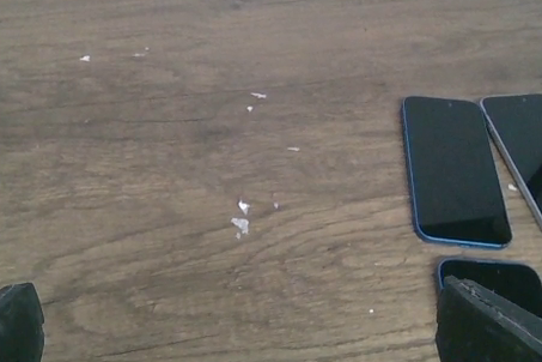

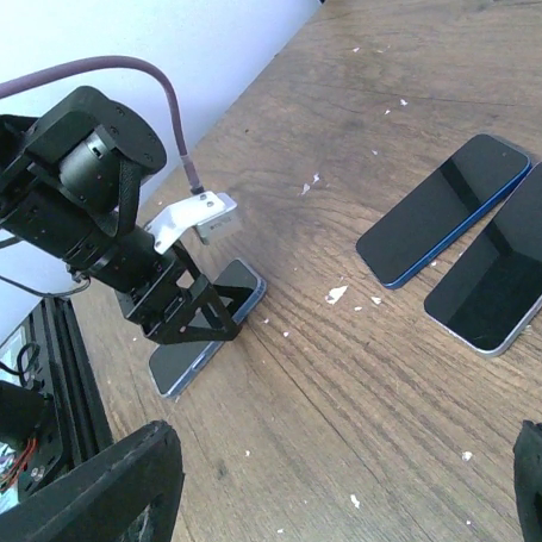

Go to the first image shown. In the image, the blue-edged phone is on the right.
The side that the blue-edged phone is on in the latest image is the right.
